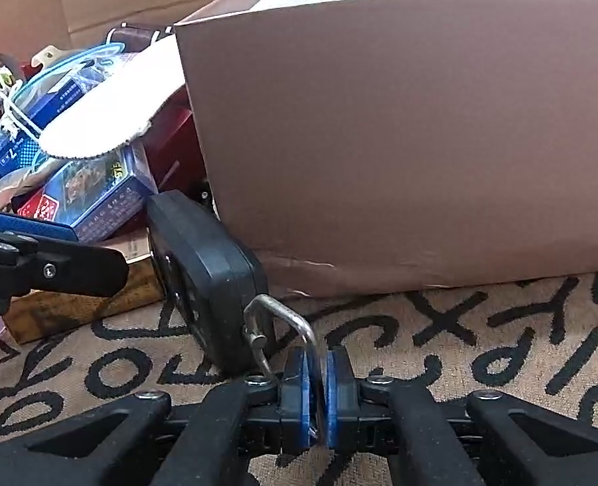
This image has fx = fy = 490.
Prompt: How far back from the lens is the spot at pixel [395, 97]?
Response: Looks like 15.5 centimetres.

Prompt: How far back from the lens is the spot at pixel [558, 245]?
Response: Looks like 18.4 centimetres.

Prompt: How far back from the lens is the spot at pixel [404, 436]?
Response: Looks like 7.4 centimetres.

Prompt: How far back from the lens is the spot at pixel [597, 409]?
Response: Looks like 13.5 centimetres.

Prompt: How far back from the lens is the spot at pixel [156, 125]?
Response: Looks like 25.4 centimetres.

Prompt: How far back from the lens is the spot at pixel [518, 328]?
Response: Looks like 17.5 centimetres.

